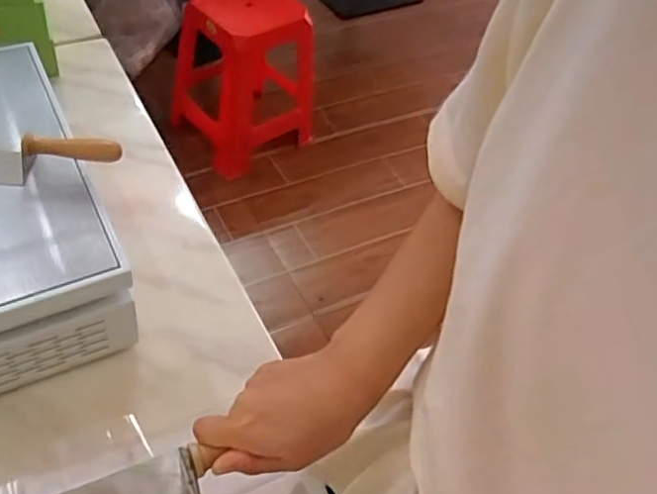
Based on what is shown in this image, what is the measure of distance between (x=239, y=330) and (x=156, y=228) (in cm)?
18.3

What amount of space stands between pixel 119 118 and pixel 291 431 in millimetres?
606

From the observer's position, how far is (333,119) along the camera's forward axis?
2044mm

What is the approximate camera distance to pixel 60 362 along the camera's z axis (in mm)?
589

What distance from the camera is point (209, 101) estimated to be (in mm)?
1961

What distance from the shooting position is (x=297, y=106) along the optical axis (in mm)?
1884

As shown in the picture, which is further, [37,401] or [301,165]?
[301,165]

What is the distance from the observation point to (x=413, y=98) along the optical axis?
7.343 feet

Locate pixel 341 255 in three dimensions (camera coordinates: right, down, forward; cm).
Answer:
(3.2, 2.2, 172.0)

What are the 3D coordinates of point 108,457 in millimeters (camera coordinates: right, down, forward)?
(-205, 196, 558)

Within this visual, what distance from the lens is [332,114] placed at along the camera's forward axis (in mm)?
2058

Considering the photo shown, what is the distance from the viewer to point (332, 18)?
2.505m

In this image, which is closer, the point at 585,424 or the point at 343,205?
the point at 585,424

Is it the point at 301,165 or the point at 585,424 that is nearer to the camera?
the point at 585,424

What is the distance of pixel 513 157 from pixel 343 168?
5.321 ft

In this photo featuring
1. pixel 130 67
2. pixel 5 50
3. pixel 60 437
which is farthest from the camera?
pixel 130 67

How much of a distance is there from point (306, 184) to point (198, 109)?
42.1cm

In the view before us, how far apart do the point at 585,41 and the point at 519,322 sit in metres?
0.117

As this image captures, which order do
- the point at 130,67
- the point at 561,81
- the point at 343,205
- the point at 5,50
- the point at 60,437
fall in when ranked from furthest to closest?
the point at 130,67 > the point at 343,205 > the point at 5,50 > the point at 60,437 > the point at 561,81

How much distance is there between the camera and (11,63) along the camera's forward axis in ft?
2.352

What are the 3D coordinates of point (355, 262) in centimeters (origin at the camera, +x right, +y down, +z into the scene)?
(6.9, 4.1, 170.3)

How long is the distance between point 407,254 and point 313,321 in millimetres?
1165

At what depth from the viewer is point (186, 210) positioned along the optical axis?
2.575 ft
